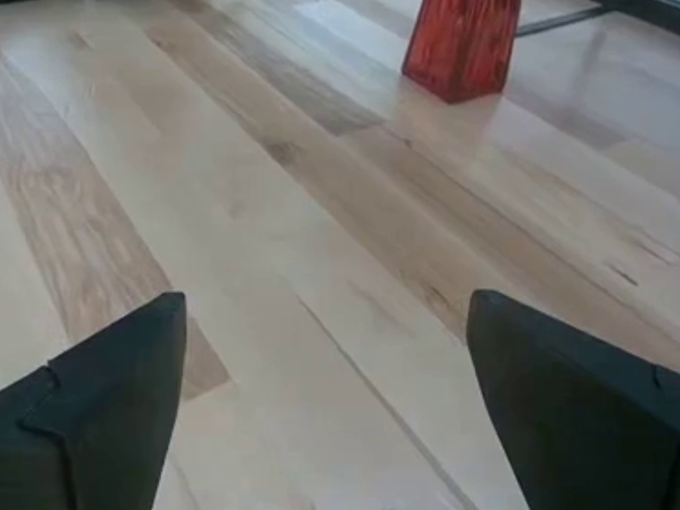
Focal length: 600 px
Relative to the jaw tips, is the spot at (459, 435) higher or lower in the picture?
lower
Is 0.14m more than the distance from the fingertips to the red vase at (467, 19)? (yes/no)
no
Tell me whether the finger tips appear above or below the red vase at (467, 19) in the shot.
below
